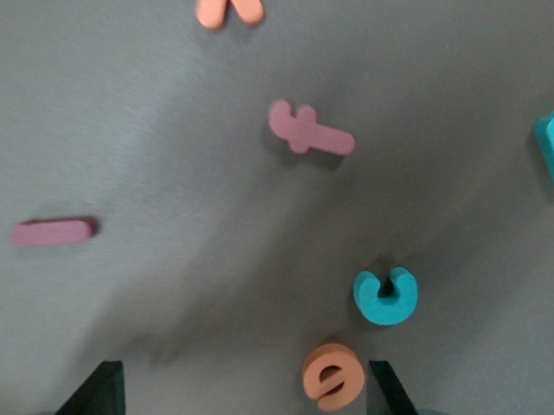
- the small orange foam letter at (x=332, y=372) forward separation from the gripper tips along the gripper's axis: 0.8 cm
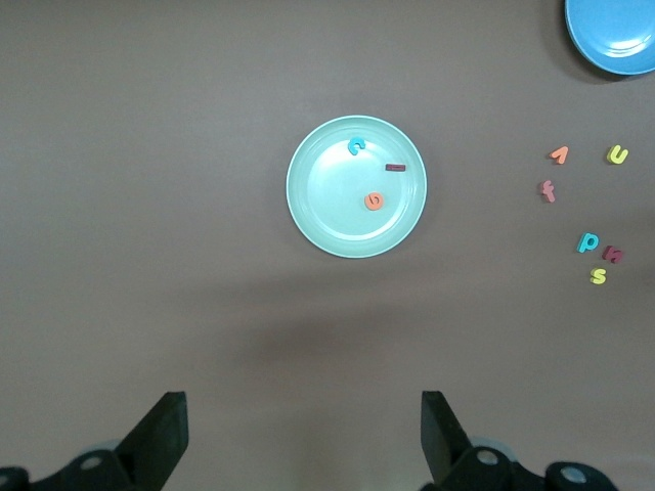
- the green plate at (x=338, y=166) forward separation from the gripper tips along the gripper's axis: 41.5 cm
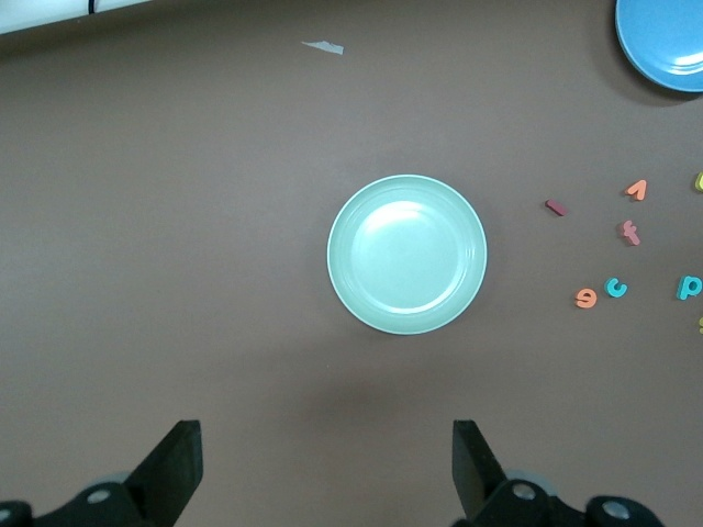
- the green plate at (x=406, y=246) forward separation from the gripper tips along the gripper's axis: 38.4 cm
